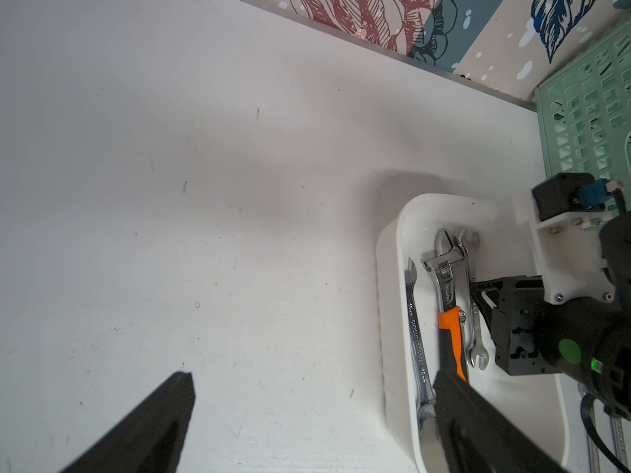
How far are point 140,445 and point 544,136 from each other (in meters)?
0.601

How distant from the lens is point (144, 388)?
22.5 cm

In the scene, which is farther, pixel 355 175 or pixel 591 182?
pixel 355 175

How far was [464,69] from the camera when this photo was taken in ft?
1.480

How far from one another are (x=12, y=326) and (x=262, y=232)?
0.692 feet

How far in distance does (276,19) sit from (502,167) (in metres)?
0.388

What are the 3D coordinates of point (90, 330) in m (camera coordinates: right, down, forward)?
(-0.190, 0.074, 0.224)

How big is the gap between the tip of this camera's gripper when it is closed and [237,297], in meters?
0.182

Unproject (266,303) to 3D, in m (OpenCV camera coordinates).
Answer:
(-0.049, 0.063, 0.267)

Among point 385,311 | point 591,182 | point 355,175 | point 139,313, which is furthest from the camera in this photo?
point 355,175

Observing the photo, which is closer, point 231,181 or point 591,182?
point 591,182

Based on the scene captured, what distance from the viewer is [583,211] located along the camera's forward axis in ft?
0.628

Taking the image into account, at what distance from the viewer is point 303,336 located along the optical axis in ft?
0.883

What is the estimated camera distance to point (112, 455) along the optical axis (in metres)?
0.061

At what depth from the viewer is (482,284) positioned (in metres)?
0.271

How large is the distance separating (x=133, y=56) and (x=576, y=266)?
462mm

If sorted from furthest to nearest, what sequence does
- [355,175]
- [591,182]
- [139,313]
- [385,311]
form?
[355,175] → [385,311] → [139,313] → [591,182]

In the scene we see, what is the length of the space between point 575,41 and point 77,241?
70.5 cm

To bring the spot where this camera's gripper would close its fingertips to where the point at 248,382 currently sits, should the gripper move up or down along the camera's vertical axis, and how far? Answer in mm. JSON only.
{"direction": "down", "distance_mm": 77}

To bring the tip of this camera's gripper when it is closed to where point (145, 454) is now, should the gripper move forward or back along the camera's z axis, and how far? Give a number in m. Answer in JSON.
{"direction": "back", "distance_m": 0.025}

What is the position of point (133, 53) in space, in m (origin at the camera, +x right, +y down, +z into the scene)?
(-0.205, -0.193, 0.294)

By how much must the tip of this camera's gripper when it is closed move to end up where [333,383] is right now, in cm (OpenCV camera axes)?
(1.8, 8.8, 17.0)

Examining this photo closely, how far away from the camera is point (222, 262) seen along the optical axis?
265 millimetres

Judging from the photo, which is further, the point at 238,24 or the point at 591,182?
the point at 238,24

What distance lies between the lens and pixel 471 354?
0.972 feet

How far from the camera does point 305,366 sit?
26.3 centimetres

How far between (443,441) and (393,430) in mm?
185
